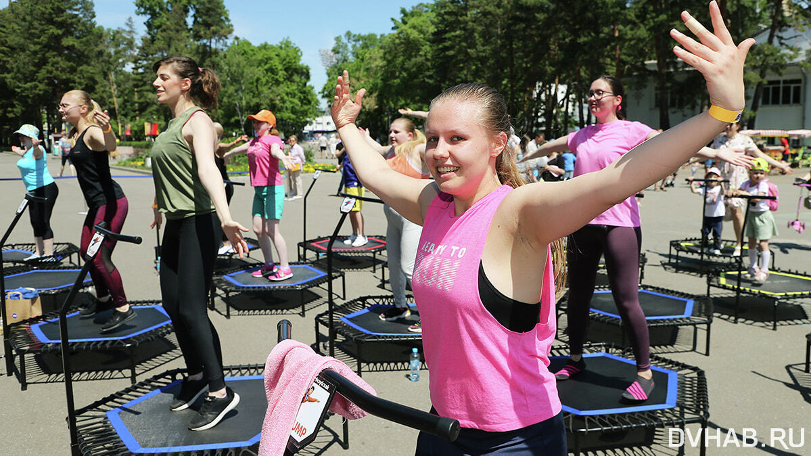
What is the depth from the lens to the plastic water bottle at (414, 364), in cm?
468.8
